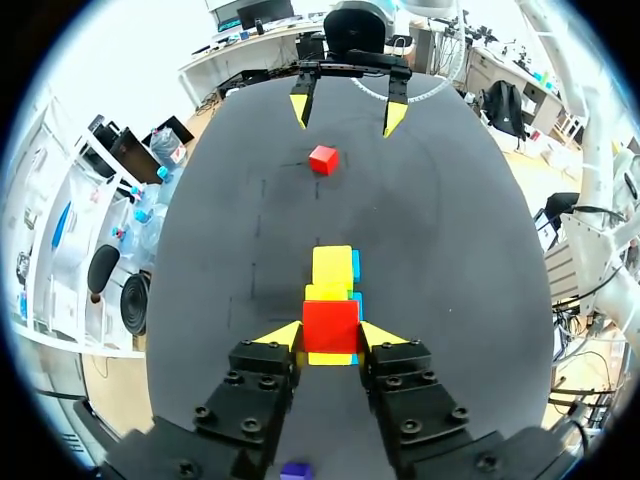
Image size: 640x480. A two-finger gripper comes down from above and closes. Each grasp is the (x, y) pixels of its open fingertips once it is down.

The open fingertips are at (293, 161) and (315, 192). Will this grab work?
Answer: No

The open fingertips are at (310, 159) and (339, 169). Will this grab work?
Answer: Yes

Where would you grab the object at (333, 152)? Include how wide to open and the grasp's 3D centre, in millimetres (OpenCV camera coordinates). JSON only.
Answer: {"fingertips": [[307, 159], [344, 168]], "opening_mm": 64, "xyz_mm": [-7, -124, 305]}

